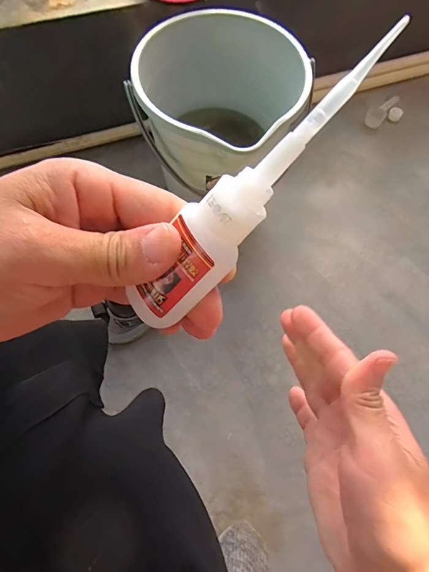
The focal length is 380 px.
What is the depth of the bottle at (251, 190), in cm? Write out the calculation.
Edges: (404, 15), (193, 308)
Physical size ≈ 12.8 cm
Apparent size = √((404 - 193)² + (308 - 15)²) = 361 px
Depth = focal length × physical size / apparent size = 380 × 12.8 / 361 = 13.5 cm
